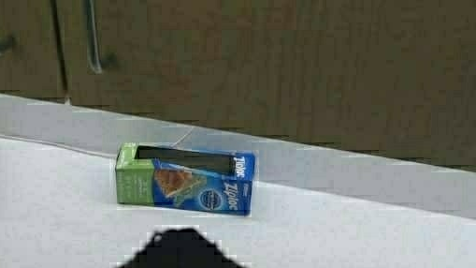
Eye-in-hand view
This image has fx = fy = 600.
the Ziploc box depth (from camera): 74 cm
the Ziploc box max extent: 17 cm
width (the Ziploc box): 8 cm
